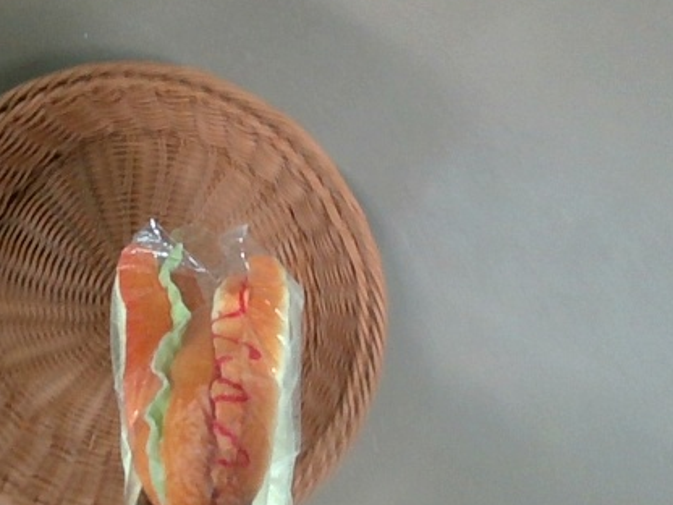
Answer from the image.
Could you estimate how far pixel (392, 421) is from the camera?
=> 16.7 in.
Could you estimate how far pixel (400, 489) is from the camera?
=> 17.0 in.
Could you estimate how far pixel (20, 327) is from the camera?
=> 15.2 in.
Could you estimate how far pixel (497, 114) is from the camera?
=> 15.6 in.
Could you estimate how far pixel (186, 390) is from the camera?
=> 6.2 in.
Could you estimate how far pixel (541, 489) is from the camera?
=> 17.3 in.
